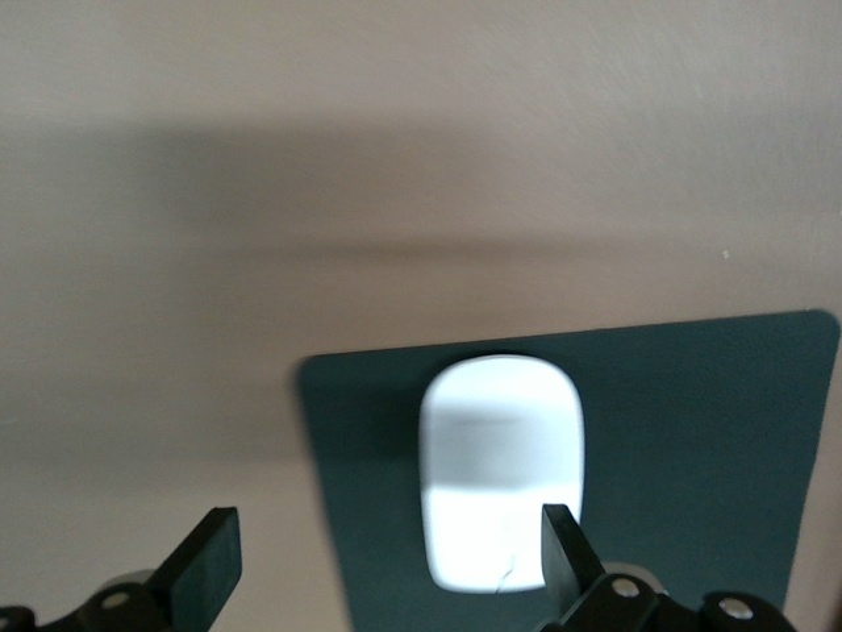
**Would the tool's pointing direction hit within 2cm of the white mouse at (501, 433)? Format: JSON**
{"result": false}

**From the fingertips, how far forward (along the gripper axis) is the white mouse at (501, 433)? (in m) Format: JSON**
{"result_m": 0.038}

